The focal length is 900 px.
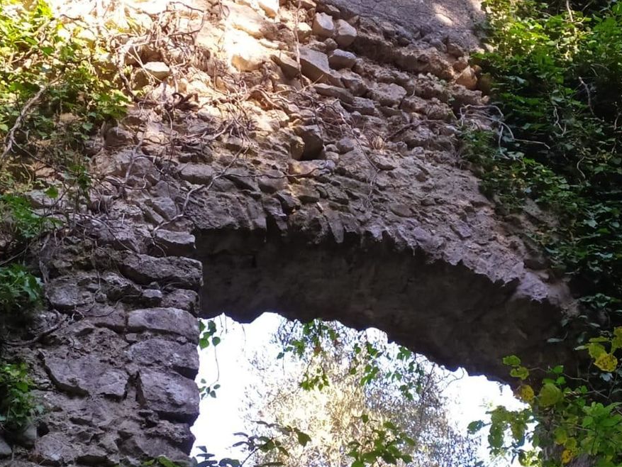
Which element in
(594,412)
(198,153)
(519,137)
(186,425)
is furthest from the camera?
(519,137)

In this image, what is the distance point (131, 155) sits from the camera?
4029 mm

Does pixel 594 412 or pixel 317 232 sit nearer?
pixel 594 412

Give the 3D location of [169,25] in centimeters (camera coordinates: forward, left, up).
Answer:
(441, 68, 100)

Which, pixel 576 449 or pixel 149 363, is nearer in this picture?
pixel 576 449

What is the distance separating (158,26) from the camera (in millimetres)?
4379

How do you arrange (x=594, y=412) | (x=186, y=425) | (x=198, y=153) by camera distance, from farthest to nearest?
1. (x=198, y=153)
2. (x=186, y=425)
3. (x=594, y=412)

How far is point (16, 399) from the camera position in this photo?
10.3 feet

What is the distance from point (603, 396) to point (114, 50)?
2855 mm

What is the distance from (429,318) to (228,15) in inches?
73.2

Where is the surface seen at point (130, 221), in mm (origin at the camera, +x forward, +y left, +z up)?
(3833, 750, 52)

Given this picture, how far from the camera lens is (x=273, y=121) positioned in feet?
14.5

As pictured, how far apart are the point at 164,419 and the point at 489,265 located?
1865 millimetres

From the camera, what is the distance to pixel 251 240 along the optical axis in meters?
4.09

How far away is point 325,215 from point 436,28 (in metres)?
1.72

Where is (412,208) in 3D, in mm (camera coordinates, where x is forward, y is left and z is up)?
(4462, -507, 126)

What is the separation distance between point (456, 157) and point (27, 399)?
2599 millimetres

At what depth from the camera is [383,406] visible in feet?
31.7

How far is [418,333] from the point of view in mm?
4668

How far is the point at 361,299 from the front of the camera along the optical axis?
4477mm

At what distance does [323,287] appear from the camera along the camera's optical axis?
4389 millimetres

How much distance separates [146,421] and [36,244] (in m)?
0.82

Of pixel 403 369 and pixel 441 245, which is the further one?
pixel 403 369
